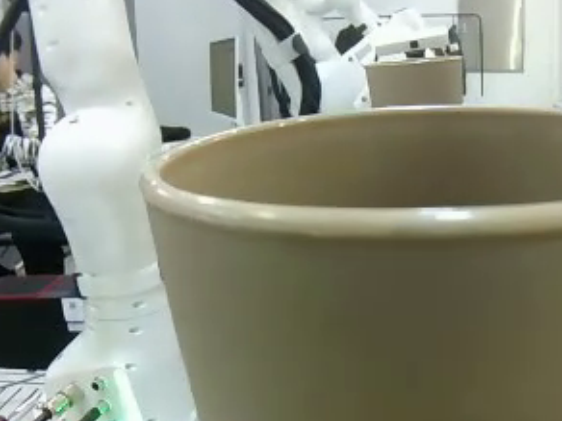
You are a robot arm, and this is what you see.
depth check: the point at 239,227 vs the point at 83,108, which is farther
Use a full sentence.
Comparing the point at 83,108 and the point at 239,227, the more distant object is the point at 83,108.
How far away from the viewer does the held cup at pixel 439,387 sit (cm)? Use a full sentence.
Looking through the camera, the held cup at pixel 439,387 is about 6.3 cm away.
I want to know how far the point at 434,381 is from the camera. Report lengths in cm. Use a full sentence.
From where the picture was taken, the point at 434,381 is about 6.3 cm away.
